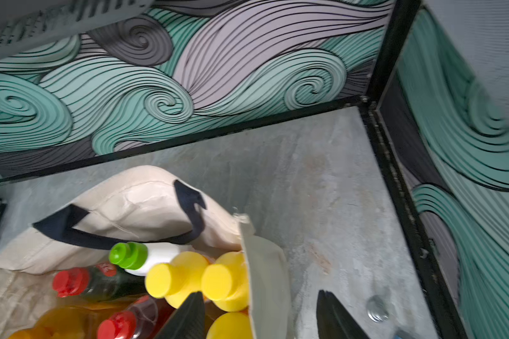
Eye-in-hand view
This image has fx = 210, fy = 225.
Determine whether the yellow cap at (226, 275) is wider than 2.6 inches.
no
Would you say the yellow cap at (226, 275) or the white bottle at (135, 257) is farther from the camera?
the white bottle
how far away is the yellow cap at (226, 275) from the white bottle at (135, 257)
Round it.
approx. 0.13 meters
